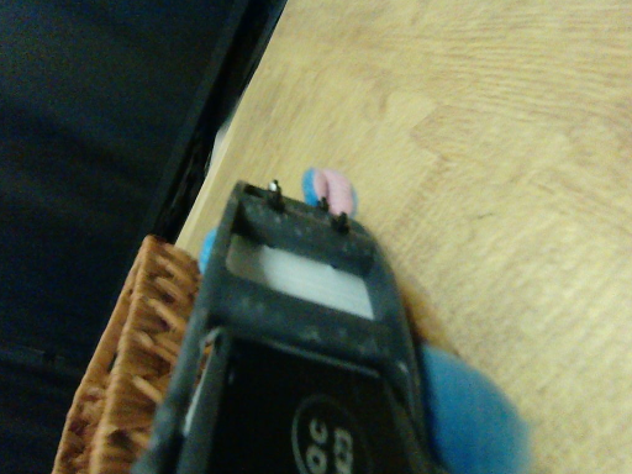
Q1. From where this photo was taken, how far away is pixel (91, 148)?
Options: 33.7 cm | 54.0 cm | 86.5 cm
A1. 54.0 cm

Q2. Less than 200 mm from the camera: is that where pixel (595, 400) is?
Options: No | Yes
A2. Yes

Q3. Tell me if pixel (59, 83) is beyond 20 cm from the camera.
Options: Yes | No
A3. Yes

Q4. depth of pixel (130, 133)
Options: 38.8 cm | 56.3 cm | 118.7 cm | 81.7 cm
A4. 56.3 cm

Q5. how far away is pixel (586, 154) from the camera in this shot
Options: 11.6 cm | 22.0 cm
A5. 11.6 cm

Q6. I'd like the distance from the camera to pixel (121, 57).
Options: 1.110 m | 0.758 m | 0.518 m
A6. 0.518 m

